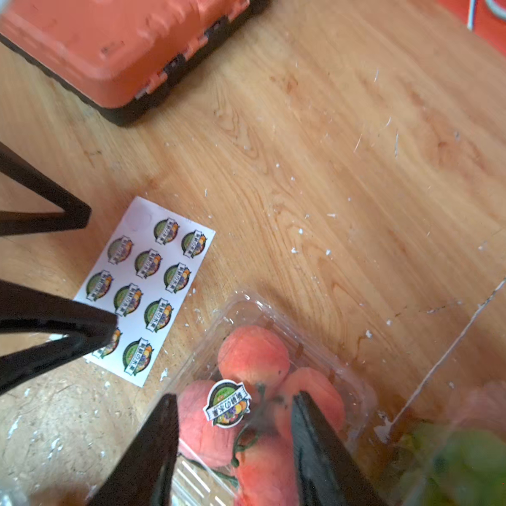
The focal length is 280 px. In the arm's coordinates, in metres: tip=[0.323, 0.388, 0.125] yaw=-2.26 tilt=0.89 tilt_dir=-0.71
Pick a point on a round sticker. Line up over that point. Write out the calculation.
Round sticker: pixel (228, 403)
Where the gripper would land: (233, 399)
Error right in the image ~ -0.004 m
Error up in the image ~ -0.002 m
Image right, in the arm's axes = (cos(yaw), sin(yaw)) = (cos(-2.26), sin(-2.26)) = (-0.636, -0.772)
Image up, in the arm's axes = (-sin(yaw), cos(yaw)) = (0.772, -0.636)
Move = error right * image right + error up * image up = -0.004 * (-0.636, -0.772) + (-0.002) * (0.772, -0.636) = (0.001, 0.004) m
Target = tip + move = (0.323, 0.388) + (0.001, 0.004) = (0.324, 0.392) m
Length of the move = sqrt(0.001**2 + 0.004**2) = 0.004 m
Lined up before moving (within 0.02 m)? 0.004 < 0.02, so yes
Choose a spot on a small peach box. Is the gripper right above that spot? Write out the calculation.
Small peach box: pixel (260, 364)
Where the gripper would land: (233, 399)
Error right in the image ~ 0.015 m
Error up in the image ~ 0.018 m
Image right, in the arm's axes = (cos(yaw), sin(yaw)) = (cos(-2.26), sin(-2.26)) = (-0.636, -0.772)
Image up, in the arm's axes = (-sin(yaw), cos(yaw)) = (0.772, -0.636)
Move = error right * image right + error up * image up = 0.015 * (-0.636, -0.772) + 0.018 * (0.772, -0.636) = (0.004, -0.023) m
Target = tip + move = (0.323, 0.388) + (0.004, -0.023) = (0.327, 0.365) m
Length of the move = sqrt(0.004**2 + (-0.023)**2) = 0.023 m
Lined up (within 0.02 m)? 0.023 >= 0.02, so no
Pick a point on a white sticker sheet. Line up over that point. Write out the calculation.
White sticker sheet: pixel (146, 285)
Where the gripper would land: (233, 399)
Error right in the image ~ -0.068 m
Error up in the image ~ 0.073 m
Image right, in the arm's axes = (cos(yaw), sin(yaw)) = (cos(-2.26), sin(-2.26)) = (-0.636, -0.772)
Image up, in the arm's axes = (-sin(yaw), cos(yaw)) = (0.772, -0.636)
Move = error right * image right + error up * image up = -0.068 * (-0.636, -0.772) + 0.073 * (0.772, -0.636) = (0.100, 0.006) m
Target = tip + move = (0.323, 0.388) + (0.100, 0.006) = (0.423, 0.394) m
Length of the move = sqrt(0.100**2 + 0.006**2) = 0.100 m
Lined up before moving (within 0.02 m)? 0.100 >= 0.02, so no
